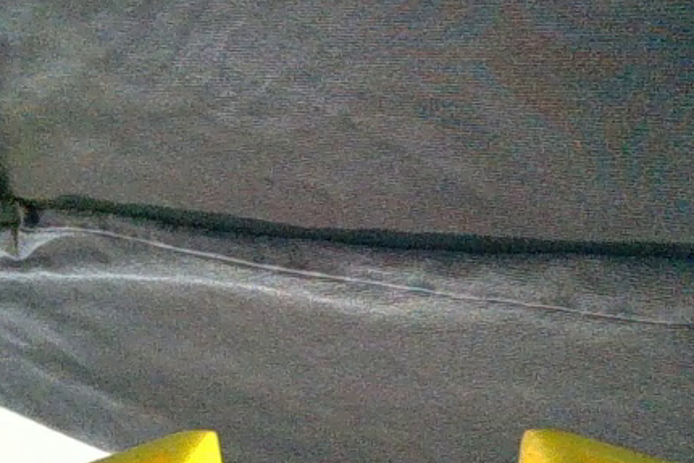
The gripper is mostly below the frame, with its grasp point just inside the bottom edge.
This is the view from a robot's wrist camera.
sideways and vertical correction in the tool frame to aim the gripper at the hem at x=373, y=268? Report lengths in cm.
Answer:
Move 0.3 centimetres to the right and 2.5 centimetres down.
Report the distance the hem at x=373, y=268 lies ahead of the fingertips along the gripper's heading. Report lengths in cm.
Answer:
I'd say 9.9 centimetres.
